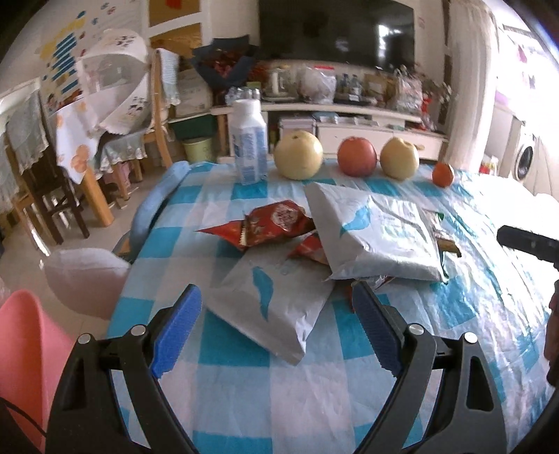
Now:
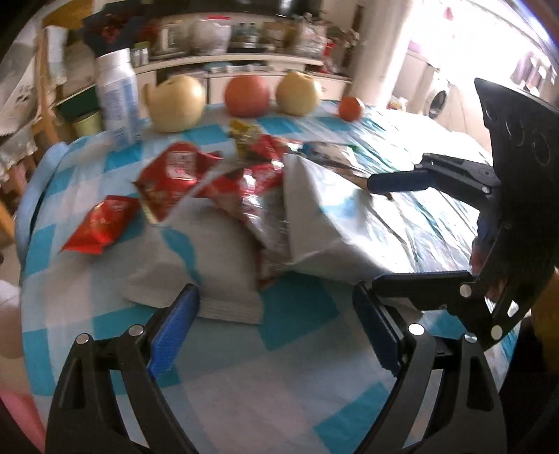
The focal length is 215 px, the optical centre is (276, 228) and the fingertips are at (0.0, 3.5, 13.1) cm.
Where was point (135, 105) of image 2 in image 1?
[264, 150]
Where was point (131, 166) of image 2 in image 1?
[258, 200]
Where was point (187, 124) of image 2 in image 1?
[307, 175]
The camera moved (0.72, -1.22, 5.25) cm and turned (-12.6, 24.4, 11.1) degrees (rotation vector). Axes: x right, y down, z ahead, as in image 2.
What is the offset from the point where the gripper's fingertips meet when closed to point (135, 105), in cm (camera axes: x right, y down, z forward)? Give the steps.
Match in image 1: (264, 150)
Lens distortion: too large to triangulate
Depth by eye ≈ 19.1 cm
Right of the camera ≈ -17.6 cm
Down from the camera ≈ -15.3 cm
Offset = (right, down, depth) - fingertips = (-17.6, -15.3, 19.1) - (0.0, 3.5, 13.1) = (-17.6, -18.8, 6.0) cm
Between the fingers? no
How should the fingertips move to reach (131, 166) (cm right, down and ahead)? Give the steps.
Match in image 1: (258, 200)
Lens distortion: too large to triangulate
Depth by eye ≈ 19.7 cm
Right of the camera ≈ -16.5 cm
Down from the camera ≈ -7.1 cm
Offset = (right, down, depth) - fingertips = (-16.5, -7.1, 19.7) - (0.0, 3.5, 13.1) = (-16.5, -10.6, 6.6) cm
Between the fingers? no
